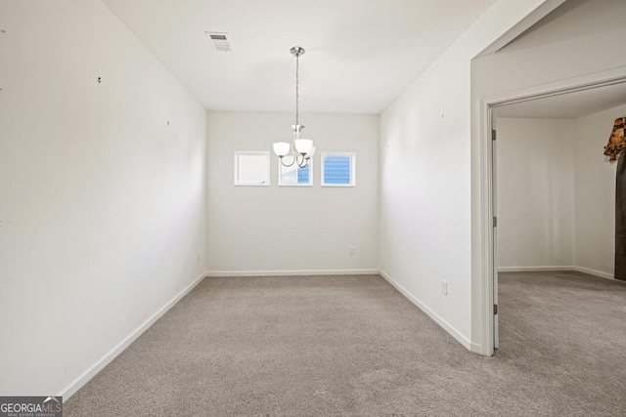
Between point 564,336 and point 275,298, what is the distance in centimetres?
312

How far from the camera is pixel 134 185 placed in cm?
260

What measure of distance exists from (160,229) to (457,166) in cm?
319

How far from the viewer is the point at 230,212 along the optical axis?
4.89 meters

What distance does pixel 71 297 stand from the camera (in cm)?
185

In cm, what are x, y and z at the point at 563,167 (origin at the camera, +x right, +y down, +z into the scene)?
(474, -78, 527)

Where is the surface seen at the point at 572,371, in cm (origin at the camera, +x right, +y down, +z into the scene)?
(195, 123, 209)

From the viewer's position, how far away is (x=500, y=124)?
17.3 feet

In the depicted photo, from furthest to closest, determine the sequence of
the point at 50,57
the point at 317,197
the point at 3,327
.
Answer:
1. the point at 317,197
2. the point at 50,57
3. the point at 3,327

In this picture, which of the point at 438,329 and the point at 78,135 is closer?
the point at 78,135

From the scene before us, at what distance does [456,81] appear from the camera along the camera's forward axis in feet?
8.70

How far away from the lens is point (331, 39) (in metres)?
2.65

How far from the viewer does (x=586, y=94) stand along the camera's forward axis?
13.3ft

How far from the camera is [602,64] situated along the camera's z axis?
74.8 inches

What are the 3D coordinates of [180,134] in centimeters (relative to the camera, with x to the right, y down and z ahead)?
(-176, -98, 369)

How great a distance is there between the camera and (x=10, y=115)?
1.44 metres

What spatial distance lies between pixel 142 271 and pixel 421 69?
3751 millimetres

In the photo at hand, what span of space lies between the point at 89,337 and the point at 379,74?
3.81m

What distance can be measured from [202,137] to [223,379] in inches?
148

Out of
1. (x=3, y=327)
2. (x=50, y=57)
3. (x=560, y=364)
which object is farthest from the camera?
(x=560, y=364)

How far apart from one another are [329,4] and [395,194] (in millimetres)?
2803

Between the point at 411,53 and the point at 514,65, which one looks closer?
the point at 514,65

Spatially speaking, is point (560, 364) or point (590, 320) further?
point (590, 320)
